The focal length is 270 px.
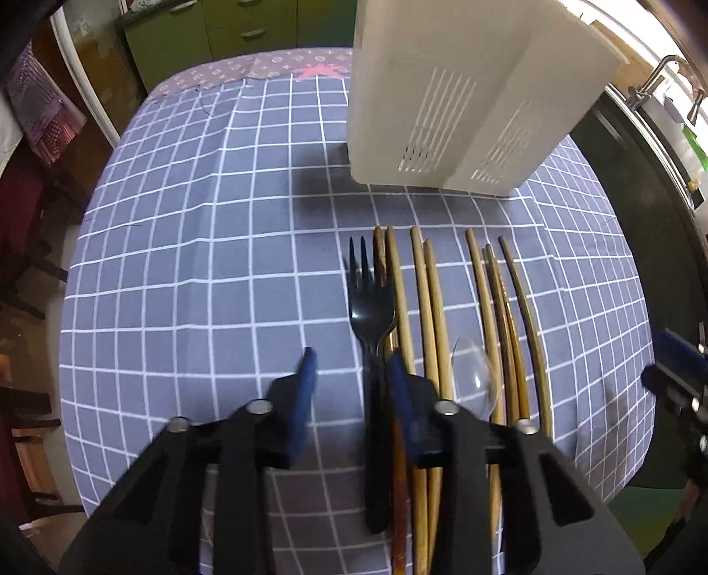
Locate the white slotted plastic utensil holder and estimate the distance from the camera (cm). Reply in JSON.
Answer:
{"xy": [465, 102], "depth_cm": 9.9}

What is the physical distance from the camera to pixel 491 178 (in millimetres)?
157

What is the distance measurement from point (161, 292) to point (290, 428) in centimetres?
14.3

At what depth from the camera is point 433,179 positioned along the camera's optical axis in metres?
0.16

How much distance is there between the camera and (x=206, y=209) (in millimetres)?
173

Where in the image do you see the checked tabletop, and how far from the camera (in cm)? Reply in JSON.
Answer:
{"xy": [186, 248], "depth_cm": 16.3}

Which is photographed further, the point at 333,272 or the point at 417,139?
the point at 333,272

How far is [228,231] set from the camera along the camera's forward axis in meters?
0.17

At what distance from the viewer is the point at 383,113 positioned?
0.11 meters

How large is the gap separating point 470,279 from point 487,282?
15 mm

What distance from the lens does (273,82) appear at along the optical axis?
0.745ft

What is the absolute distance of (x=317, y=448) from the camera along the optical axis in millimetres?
135

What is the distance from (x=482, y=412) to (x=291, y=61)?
1.341ft

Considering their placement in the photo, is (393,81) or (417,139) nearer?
(393,81)

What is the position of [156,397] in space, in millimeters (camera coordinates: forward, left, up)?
(131, 125, -70)

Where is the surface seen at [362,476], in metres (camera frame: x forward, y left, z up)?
(0.131, -0.006, -0.109)

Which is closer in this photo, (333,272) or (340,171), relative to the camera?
(333,272)

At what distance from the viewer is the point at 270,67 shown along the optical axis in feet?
0.78

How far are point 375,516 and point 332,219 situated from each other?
0.19 metres
